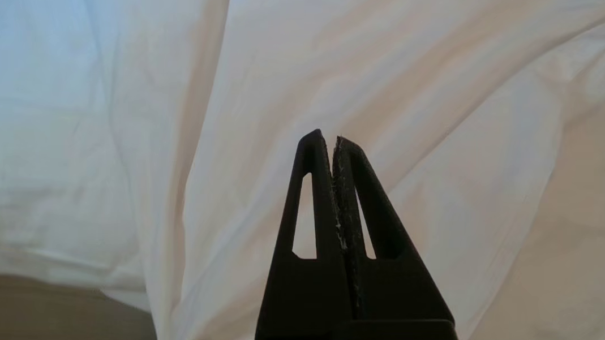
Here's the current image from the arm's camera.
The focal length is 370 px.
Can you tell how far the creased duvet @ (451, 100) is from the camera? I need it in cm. 26.7
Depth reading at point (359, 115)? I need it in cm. 27.7
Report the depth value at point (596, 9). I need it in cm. 26.0
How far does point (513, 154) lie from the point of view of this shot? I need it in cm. 25.3
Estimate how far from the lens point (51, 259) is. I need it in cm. 36.3
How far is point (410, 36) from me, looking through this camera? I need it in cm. 28.4
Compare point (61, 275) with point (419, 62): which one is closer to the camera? point (419, 62)
